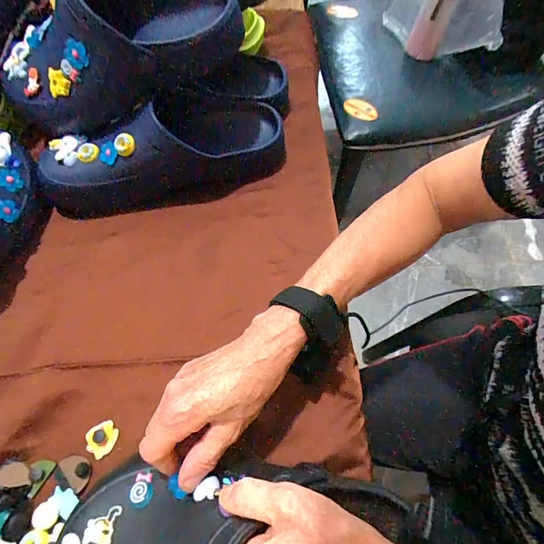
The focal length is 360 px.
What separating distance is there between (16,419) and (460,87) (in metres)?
0.92

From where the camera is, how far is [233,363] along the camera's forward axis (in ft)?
0.89

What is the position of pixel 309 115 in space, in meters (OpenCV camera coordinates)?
(0.056, -0.234, 0.529)

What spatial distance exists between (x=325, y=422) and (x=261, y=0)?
72.4 centimetres

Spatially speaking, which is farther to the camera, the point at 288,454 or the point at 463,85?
the point at 463,85

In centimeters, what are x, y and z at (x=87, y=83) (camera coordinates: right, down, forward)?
(-19.7, -20.1, 38.0)

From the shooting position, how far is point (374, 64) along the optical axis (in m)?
0.81

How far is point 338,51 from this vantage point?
82.5 cm

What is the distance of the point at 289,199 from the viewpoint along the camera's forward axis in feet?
1.51

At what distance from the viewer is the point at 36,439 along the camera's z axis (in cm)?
34.0

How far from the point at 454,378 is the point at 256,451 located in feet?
0.89

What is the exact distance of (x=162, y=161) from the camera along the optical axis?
0.42 m

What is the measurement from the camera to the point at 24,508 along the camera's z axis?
1.024 ft

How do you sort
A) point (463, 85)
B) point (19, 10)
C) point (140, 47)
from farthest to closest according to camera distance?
point (463, 85), point (19, 10), point (140, 47)

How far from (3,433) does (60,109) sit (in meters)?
0.35

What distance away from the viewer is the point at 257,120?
452 millimetres

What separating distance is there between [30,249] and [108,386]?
7.70 inches

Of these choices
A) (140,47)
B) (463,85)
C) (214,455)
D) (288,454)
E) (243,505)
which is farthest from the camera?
(463,85)

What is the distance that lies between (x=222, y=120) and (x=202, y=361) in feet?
0.96

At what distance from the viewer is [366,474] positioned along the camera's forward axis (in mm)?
322

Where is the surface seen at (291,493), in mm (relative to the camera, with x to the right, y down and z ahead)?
(13, 143, 231)

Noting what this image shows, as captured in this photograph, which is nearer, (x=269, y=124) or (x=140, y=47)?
(x=140, y=47)
